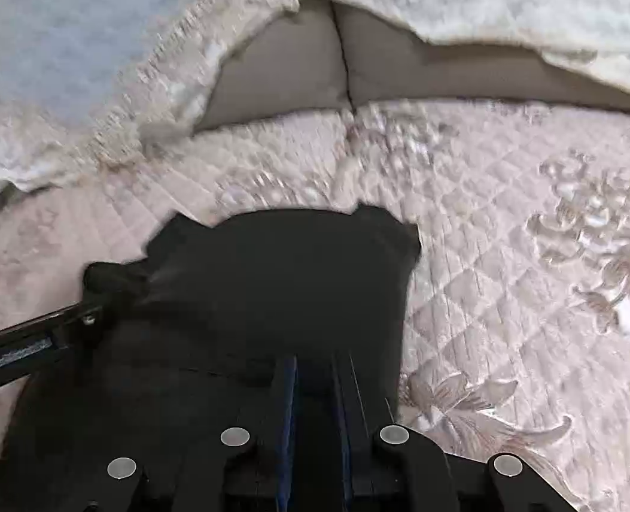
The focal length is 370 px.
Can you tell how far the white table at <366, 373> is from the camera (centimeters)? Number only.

no white table in this image

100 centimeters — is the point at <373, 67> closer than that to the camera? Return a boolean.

true

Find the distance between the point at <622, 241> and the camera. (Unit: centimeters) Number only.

19.4

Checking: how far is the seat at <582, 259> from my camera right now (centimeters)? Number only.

19.5

